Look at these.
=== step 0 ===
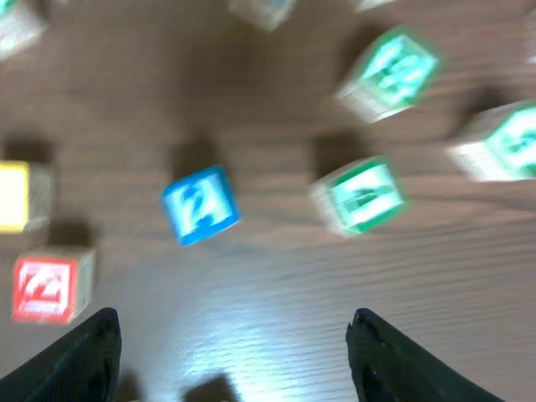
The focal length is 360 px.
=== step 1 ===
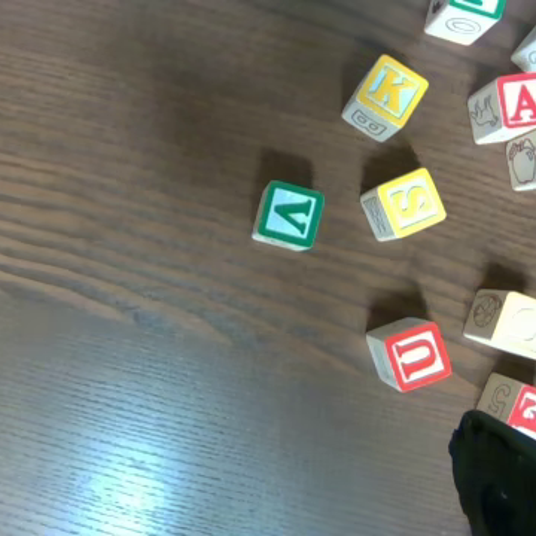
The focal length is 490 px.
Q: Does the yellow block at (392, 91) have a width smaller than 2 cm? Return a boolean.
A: false
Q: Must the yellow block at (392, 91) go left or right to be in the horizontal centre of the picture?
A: left
